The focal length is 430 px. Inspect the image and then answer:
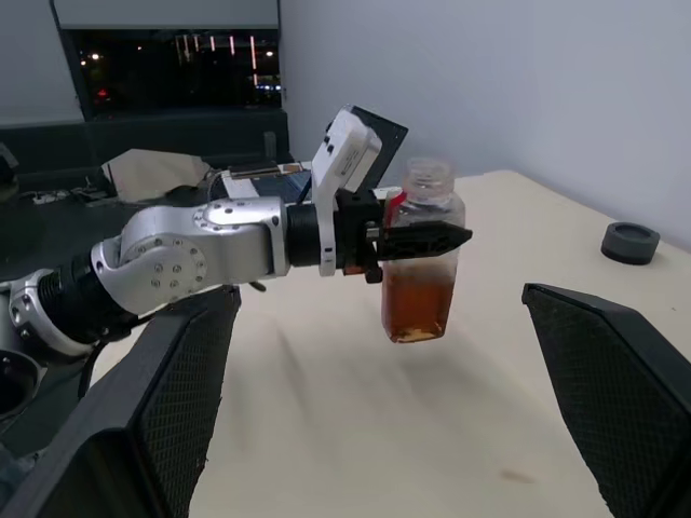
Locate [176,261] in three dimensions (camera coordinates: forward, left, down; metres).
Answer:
(0.280, 0.104, 0.000)

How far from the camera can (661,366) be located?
6.4cm

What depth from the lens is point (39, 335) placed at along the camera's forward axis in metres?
0.282

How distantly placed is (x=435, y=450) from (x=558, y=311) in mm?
289

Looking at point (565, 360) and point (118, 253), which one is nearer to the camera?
point (565, 360)

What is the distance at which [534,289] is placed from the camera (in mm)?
101

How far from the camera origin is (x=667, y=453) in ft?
0.199

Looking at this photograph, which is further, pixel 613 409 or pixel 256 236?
pixel 256 236

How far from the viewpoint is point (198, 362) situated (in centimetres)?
7.5

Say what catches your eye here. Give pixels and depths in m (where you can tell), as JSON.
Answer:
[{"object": "reddish-brown drink", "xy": [415, 302]}, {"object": "bottle", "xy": [427, 199], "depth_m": 0.301}]

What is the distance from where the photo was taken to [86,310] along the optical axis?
0.282 m

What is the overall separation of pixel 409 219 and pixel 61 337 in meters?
0.250

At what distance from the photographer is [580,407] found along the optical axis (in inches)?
3.19

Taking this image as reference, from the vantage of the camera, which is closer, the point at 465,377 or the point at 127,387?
the point at 127,387

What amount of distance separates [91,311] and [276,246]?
0.129 metres

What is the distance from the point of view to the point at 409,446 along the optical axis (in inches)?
13.56

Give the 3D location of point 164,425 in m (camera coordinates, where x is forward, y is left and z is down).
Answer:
(0.064, 0.025, 0.024)
